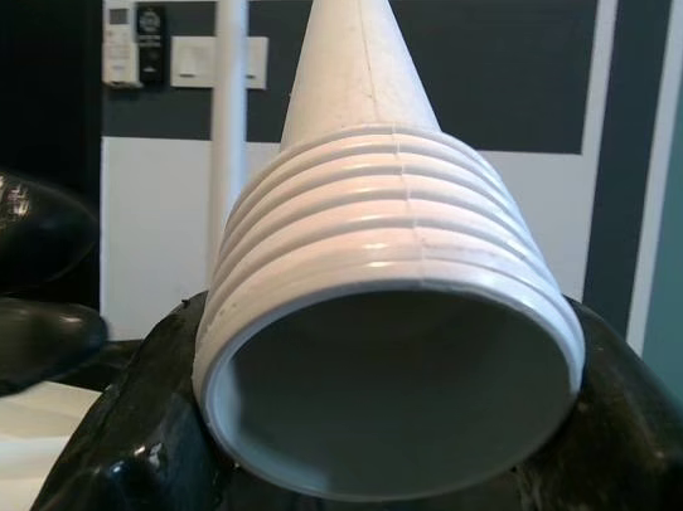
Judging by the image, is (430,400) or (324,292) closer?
(324,292)

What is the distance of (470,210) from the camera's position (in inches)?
2.43

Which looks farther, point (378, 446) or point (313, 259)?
point (378, 446)

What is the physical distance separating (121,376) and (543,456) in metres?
0.057

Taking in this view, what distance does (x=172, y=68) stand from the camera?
0.709 meters

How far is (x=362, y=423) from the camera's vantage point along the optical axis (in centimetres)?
7.8

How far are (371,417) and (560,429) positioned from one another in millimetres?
27

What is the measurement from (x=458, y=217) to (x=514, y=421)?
0.030 meters

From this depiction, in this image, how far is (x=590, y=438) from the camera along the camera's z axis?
0.063 m

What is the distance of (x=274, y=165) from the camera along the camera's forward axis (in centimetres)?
7.0

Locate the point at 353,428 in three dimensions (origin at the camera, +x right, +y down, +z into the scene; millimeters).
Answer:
(2, 26, 77)

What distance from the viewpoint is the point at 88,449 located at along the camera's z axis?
0.188 feet

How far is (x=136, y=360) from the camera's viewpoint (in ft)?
0.222

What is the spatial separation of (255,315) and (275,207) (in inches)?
0.61

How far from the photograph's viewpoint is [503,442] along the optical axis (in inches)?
2.72

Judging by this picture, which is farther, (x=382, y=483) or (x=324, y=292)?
(x=382, y=483)

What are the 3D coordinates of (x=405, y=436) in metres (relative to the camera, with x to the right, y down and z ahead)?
(0.009, 0.027, 0.076)

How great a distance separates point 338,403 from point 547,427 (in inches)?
1.18

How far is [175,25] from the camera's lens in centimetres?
70.3

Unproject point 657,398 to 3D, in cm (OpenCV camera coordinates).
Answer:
(3.7, 1.7, 6.1)

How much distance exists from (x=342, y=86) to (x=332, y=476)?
2.54 inches
